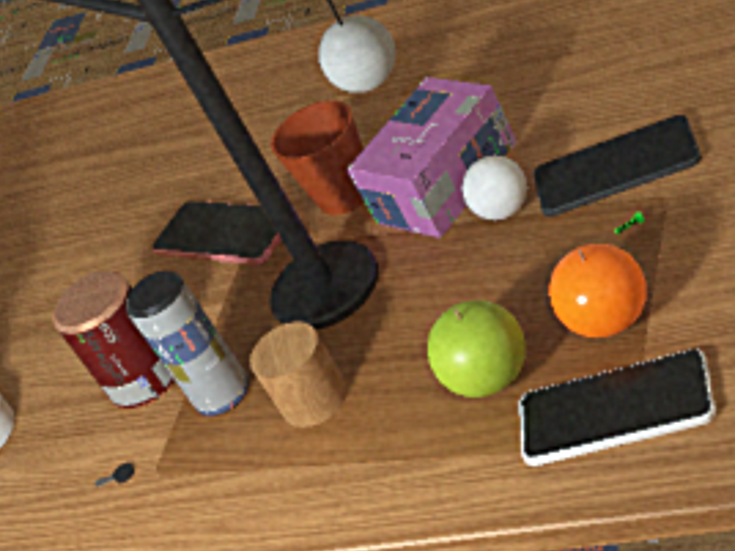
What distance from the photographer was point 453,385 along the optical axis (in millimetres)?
1242

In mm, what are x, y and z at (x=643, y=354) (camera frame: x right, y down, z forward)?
(212, 61, 1235)

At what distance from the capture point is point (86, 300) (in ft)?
4.566

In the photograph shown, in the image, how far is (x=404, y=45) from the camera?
5.537 ft

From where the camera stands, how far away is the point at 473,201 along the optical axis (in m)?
1.391

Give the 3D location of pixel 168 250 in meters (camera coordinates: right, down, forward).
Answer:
(-0.197, -0.024, 1.578)

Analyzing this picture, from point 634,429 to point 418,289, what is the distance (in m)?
0.287

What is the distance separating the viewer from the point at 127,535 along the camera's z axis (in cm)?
132.5

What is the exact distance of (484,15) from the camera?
1667 millimetres

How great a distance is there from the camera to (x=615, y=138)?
1420mm

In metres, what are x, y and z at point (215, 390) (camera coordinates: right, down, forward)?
(-0.129, 0.098, 1.362)

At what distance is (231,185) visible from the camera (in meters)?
1.631

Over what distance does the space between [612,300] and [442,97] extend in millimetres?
327

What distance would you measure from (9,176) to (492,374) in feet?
2.651

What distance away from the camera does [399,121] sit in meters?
1.462
